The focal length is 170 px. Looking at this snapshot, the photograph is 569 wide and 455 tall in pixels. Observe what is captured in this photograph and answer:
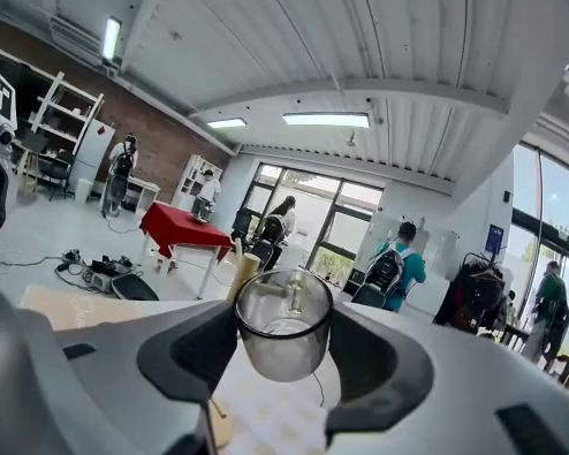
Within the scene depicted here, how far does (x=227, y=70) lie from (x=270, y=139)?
82.36 inches

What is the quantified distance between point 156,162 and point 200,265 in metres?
3.06

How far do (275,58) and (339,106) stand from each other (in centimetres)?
103.6

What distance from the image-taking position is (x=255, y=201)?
4.76m

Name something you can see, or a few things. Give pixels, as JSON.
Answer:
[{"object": "clear cup", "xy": [283, 333]}]

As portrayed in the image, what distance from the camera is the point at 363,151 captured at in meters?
2.87

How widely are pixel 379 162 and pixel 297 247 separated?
2.27 meters

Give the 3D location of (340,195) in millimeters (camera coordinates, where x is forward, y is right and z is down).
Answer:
(3657, 1220, -701)

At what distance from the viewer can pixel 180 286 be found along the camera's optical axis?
70.63 inches

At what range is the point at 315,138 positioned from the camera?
314.8 cm

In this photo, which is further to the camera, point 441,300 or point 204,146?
point 204,146

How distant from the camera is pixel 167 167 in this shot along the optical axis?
12.753ft

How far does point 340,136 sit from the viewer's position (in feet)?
8.92

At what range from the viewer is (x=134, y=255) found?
1.81 metres

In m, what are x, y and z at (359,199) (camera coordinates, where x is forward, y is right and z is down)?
(3.427, 1.573, -0.571)

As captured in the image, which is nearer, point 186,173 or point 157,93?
point 157,93

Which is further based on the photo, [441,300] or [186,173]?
[186,173]

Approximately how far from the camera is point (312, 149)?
3622 mm
